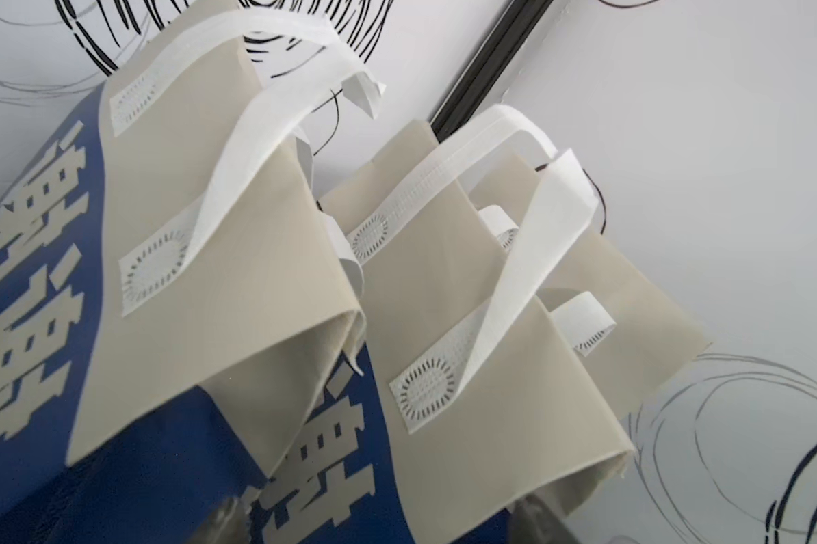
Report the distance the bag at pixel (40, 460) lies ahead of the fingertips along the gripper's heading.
2.4 cm
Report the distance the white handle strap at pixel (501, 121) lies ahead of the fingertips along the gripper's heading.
16.7 cm
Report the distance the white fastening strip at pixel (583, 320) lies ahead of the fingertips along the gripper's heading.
18.7 cm
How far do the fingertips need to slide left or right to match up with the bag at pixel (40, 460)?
8.9 cm to the left
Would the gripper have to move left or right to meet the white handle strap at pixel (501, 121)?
right
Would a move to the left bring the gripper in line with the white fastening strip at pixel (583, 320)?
no
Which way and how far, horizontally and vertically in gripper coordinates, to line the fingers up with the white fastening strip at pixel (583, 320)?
13.6 cm to the right, 8.3 cm down
